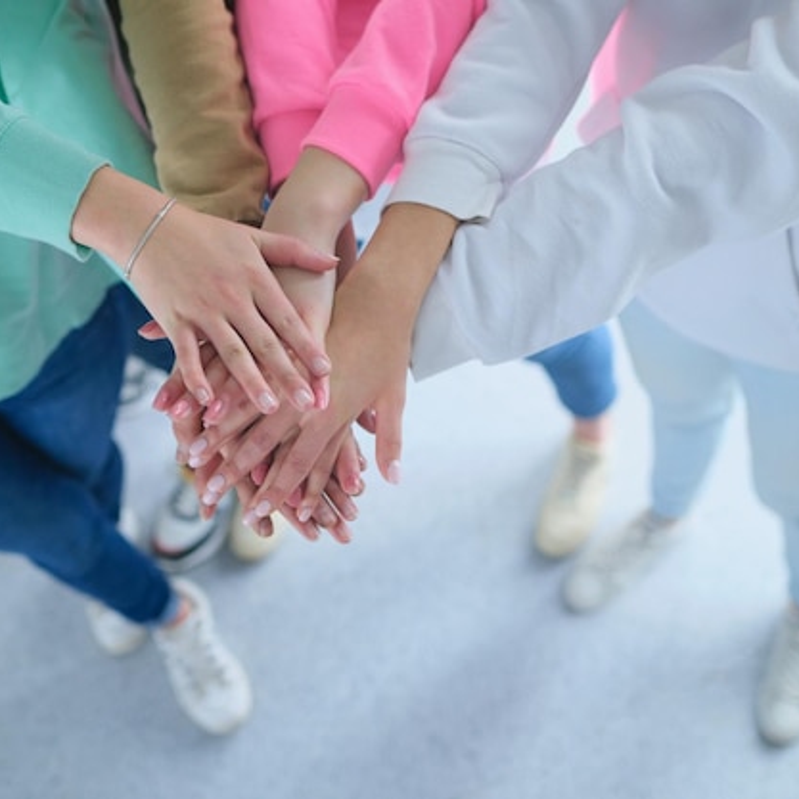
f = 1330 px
Let me check the distance from the silver bracelet at [146, 236] to the ribbed cuff at [35, 184]. (Unit: cm) Tell me briefly.
Answer:
They're about 8.7 centimeters apart.
How far is it from the point at [662, 648] over to the white sneaker at [204, 667] in cm? Tell me briefly.
Answer:
About 54.6 centimeters.
The point at [257, 361] and the point at [476, 550]: distance in cm? Tell me briefly.
Answer:
Around 77.7 centimeters.
